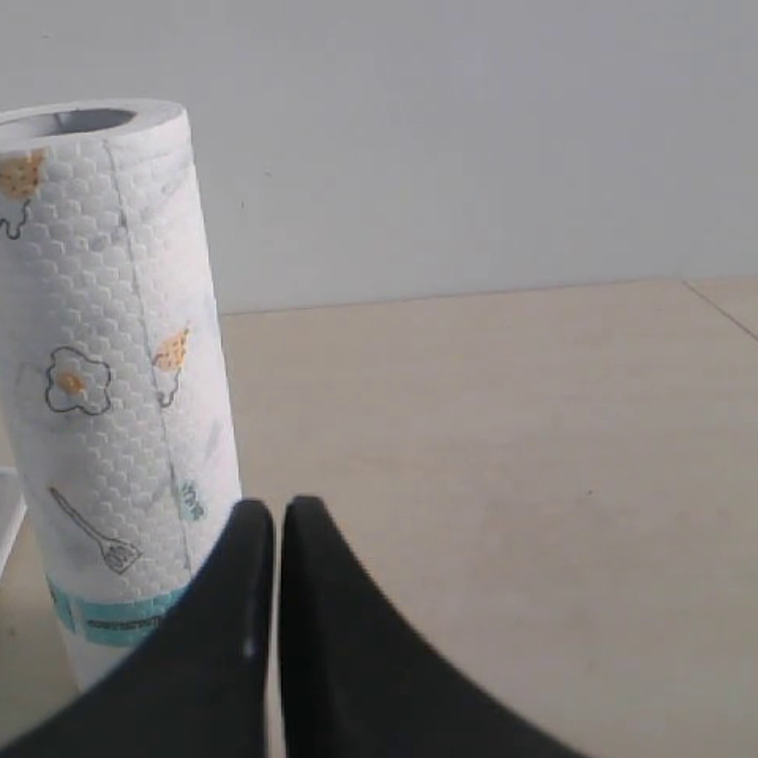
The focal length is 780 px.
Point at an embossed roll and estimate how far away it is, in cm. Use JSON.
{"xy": [73, 209], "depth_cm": 22.2}
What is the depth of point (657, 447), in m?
0.479
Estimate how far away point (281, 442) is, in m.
0.516
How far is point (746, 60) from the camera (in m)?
0.613
